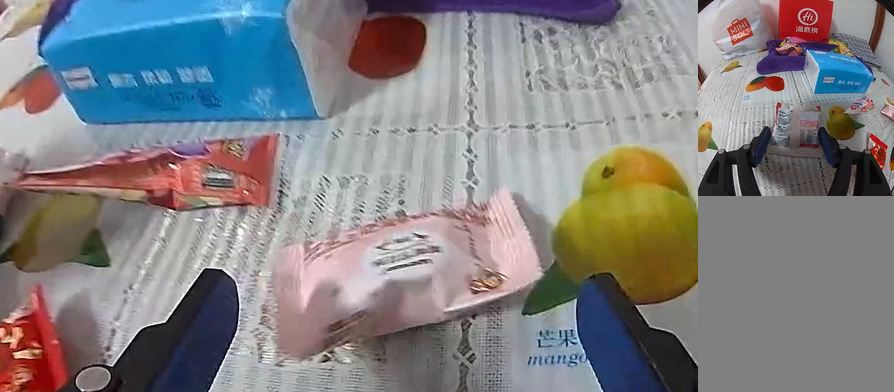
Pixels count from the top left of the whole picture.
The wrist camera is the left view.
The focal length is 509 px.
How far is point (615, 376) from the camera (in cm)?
8.3
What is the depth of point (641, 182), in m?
0.166
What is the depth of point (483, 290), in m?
0.142
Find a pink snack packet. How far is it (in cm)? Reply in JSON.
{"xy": [406, 270], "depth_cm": 14.3}
